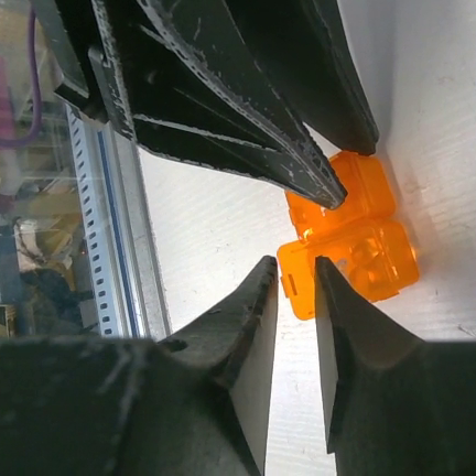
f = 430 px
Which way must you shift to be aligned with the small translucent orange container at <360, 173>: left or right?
right

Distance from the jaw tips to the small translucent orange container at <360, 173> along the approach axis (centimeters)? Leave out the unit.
3.5

